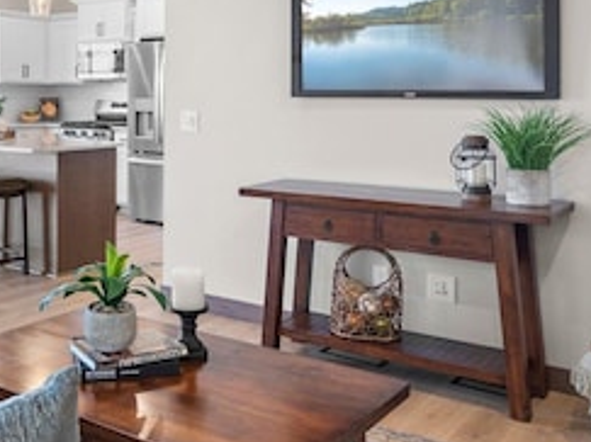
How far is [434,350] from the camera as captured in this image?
3.54m

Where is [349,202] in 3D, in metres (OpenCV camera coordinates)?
(0.21, -0.09, 3.47)

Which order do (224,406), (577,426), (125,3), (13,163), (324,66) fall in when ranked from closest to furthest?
(224,406) < (577,426) < (324,66) < (13,163) < (125,3)

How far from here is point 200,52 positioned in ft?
14.1

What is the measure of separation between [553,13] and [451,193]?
86 cm

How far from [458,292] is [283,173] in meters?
1.02

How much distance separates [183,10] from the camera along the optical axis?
14.1 feet

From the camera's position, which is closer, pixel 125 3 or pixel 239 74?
pixel 239 74

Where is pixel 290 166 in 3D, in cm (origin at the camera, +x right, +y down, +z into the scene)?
(-4, -29, 412)

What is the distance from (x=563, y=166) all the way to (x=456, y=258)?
58 cm

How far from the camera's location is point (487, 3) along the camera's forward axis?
3507 millimetres

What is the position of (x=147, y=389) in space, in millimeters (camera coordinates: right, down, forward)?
(-394, 438, 2114)

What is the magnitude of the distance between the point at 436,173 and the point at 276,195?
2.40 feet

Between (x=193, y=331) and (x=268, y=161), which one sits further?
(x=268, y=161)

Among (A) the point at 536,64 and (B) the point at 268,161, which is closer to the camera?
(A) the point at 536,64

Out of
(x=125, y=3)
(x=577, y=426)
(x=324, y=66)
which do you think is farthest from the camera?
(x=125, y=3)

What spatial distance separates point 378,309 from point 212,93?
1.50m

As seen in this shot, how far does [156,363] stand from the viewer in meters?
2.19

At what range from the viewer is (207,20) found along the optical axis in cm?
426

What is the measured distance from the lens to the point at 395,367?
3.76 meters

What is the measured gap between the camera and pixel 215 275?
4416 mm

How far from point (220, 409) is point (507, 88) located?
2.11 meters

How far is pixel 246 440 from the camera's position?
1854 millimetres
